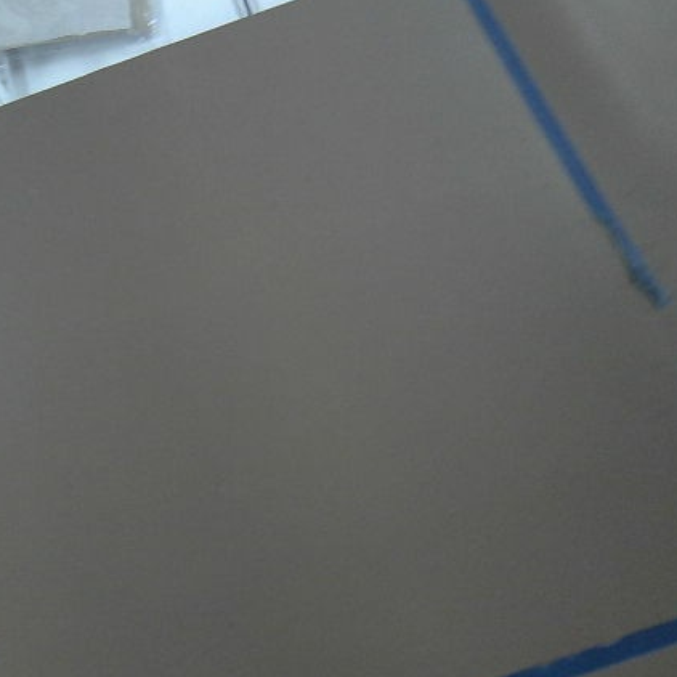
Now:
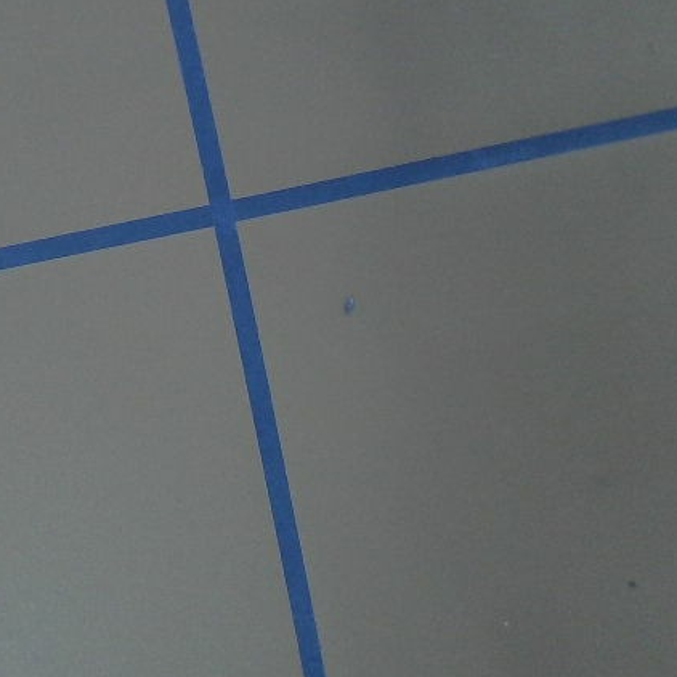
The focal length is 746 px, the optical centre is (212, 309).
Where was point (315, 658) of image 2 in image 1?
out of view
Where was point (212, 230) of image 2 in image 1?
out of view
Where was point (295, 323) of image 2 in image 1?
out of view
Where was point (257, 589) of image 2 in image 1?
out of view
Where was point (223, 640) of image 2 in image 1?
out of view
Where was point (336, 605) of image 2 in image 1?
out of view
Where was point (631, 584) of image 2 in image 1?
out of view
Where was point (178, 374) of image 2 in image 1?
out of view
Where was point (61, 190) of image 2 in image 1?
out of view
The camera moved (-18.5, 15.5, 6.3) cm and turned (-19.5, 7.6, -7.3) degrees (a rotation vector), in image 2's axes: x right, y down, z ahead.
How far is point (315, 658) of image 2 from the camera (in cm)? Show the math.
Match in image 1: out of view, so can't triangulate
Depth by eye: about 34.5 cm
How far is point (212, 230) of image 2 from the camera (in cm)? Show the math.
Match in image 1: out of view, so can't triangulate
Depth by eye: about 33.8 cm
